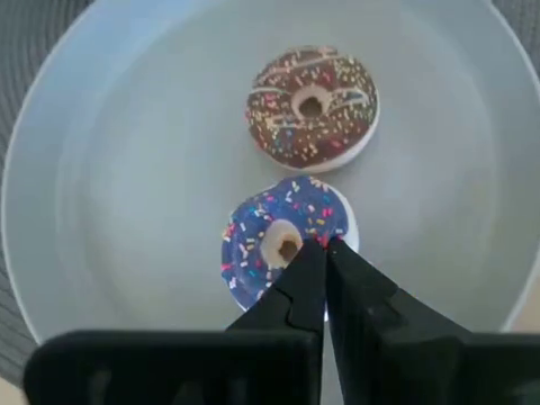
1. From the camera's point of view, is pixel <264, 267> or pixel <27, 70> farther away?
Pixel <27, 70>.
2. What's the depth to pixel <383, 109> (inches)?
5.4 inches.
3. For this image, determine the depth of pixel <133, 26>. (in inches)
6.5 inches.
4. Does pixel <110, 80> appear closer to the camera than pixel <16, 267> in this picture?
No.
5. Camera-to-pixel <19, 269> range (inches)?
5.3 inches.
